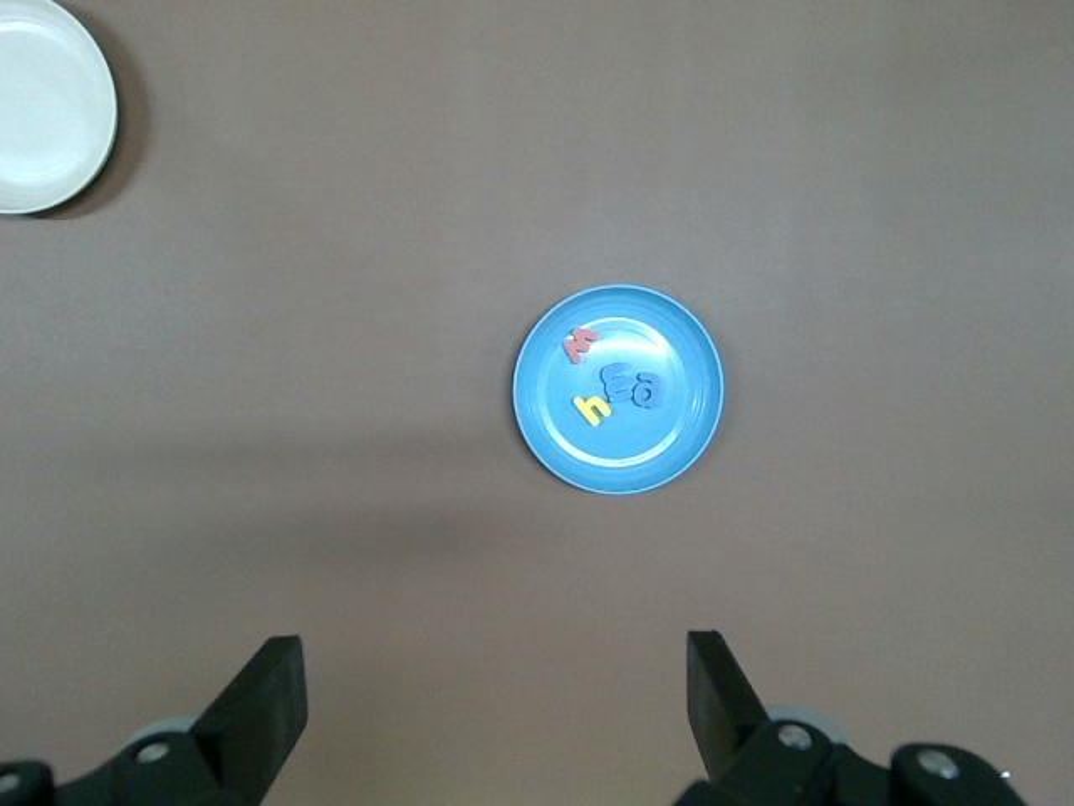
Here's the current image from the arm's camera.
The estimated width of the blue plate is 19.6 centimetres.
Judging by eye, the blue plate is 62.8 centimetres from the camera.
